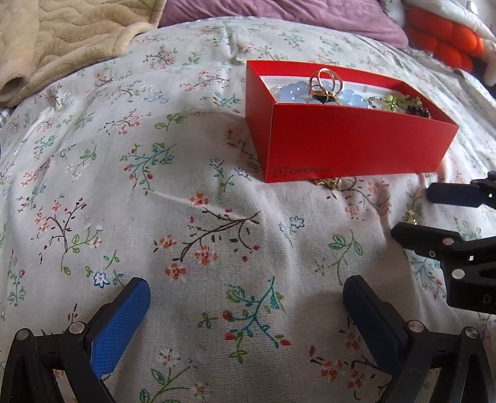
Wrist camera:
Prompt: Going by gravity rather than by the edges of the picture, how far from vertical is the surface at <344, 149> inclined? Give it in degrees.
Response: 4

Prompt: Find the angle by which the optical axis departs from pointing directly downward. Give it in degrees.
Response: 37

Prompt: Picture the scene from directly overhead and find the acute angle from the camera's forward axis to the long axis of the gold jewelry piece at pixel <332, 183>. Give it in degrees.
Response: 89

